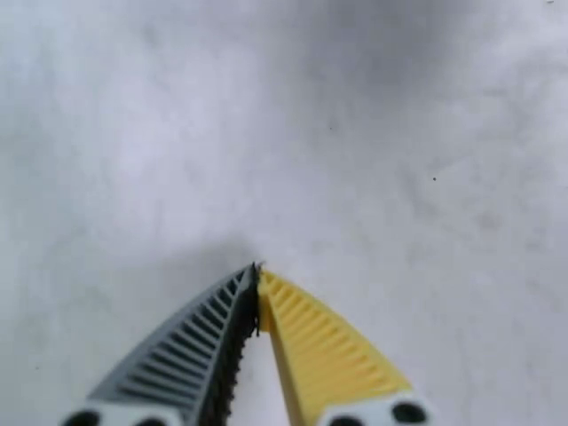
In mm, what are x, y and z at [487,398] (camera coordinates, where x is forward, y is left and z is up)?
(133, -67, -61)

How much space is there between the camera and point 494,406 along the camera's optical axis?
13.3cm

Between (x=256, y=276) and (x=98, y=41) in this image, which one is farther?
(x=98, y=41)

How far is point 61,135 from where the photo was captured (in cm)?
15.5

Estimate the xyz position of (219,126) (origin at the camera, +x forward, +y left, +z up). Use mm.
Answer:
(152, 25, 33)

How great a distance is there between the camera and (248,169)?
0.15 metres

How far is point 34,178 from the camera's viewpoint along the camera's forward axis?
0.503ft

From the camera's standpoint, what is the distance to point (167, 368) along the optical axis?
0.275 feet

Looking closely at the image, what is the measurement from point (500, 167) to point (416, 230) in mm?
38

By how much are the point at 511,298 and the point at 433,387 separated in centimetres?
4.0

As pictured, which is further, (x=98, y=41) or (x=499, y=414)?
(x=98, y=41)

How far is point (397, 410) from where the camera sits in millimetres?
76

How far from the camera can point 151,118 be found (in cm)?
15.4

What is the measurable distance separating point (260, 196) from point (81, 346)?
0.08 metres

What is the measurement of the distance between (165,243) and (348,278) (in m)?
0.07

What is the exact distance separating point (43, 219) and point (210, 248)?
0.06 m

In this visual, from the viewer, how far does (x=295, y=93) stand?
0.498 feet

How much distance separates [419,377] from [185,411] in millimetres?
90

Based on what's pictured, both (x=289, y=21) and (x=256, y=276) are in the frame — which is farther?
(x=289, y=21)

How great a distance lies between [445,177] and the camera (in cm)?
14.4

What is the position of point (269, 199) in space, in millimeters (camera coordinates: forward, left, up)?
(147, 6, 5)
